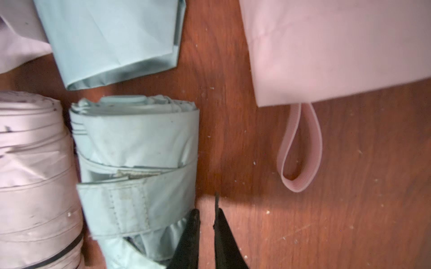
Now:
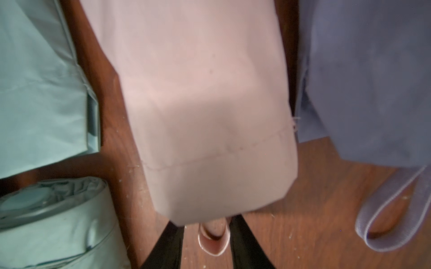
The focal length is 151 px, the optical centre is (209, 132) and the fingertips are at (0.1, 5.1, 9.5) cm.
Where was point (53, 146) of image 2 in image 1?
[143, 42]
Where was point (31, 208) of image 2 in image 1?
[136, 104]
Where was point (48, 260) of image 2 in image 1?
[144, 165]
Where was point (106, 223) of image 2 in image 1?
[195, 147]
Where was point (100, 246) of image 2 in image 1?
[188, 168]
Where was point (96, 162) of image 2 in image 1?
[169, 81]
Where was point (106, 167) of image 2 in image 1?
[177, 88]
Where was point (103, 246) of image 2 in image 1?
[190, 169]
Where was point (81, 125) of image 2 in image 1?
[171, 23]
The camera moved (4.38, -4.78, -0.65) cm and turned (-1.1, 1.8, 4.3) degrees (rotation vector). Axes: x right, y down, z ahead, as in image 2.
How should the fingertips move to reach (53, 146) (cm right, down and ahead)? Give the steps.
Same point in image 1: (143, 42)
Lens distortion: small
With the camera's turn undone = (143, 42) rotated by (1.1, -1.8, -4.3) degrees = (130, 42)
Shift in y = 42 - 146 = -104 px
Pixels from centre = 42 - 132 = -90 px
Depth = (focal length × move down - pixels from centre × move ahead) / shift = (151 × (-4.78) - (-90) × (-0.65)) / (-104) = (-721.78 - 58.5) / (-104) = -780.28 / (-104) = 7.5 cm
Right of the camera = (x - centre x) × depth / focal length = (53 - 209) × 7.5 / 151 = -7.7 cm
Down from the camera = (y - centre y) × depth / focal length = (146 - 132) × 7.5 / 151 = 0.7 cm
Offset = (right, down, depth) - fingertips = (-7.7, 0.7, 7.5) - (0.1, 5.1, 9.5) = (-7.8, -4.4, -2.0) cm
Between the fingers? no
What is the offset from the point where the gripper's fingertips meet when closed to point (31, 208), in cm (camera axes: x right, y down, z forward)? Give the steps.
Same point in image 1: (136, 104)
Lens distortion: small
With the camera's turn undone = (136, 104) rotated by (1.1, -1.8, -4.3) degrees = (128, 106)
Shift in y = 106 - 208 = -102 px
Pixels from centre = 106 - 132 = -26 px
Depth = (focal length × move down - pixels from centre × move ahead) / shift = (151 × (-4.78) - (-26) × (-0.65)) / (-102) = (-721.78 - 16.9) / (-102) = -738.68 / (-102) = 7.2 cm
Right of the camera ≈ -8.5 cm
Down from the camera ≈ 3.4 cm
Offset = (right, down, depth) - fingertips = (-8.5, 3.4, 7.2) - (0.1, 5.1, 9.5) = (-8.6, -1.7, -2.3) cm
Between the fingers? no
